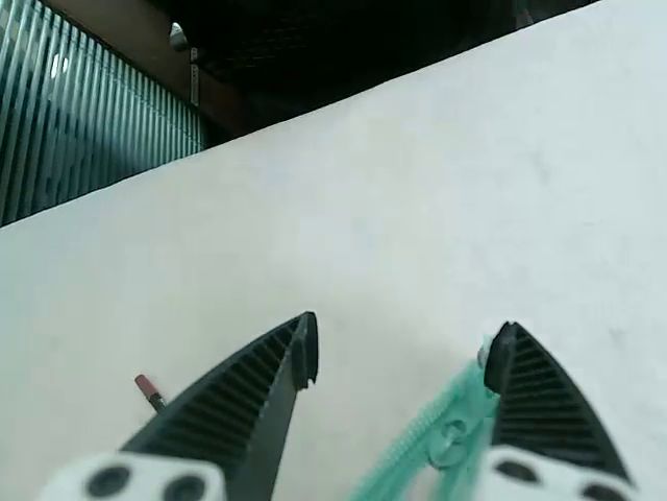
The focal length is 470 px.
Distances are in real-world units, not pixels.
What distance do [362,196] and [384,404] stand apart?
155 mm

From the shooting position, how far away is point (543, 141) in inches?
13.00

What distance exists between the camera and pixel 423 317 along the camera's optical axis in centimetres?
32.6

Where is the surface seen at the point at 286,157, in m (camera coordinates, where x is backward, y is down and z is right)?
(-0.404, -0.081, -0.049)

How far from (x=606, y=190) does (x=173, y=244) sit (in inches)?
13.55

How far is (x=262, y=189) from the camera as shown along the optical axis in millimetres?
403

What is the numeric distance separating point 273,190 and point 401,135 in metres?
0.116

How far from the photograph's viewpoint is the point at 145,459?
0.247 feet

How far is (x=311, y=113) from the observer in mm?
407

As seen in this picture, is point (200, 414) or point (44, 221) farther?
point (44, 221)

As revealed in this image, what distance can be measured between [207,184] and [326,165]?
11.6cm

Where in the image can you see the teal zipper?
(438, 449)

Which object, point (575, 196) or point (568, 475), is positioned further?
point (575, 196)

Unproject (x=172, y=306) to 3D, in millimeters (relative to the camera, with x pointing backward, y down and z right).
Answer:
(-404, 48, -146)

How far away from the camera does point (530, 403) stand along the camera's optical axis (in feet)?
0.310

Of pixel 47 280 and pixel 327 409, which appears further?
pixel 47 280

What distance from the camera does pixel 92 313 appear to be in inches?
17.09

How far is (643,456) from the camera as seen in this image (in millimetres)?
266
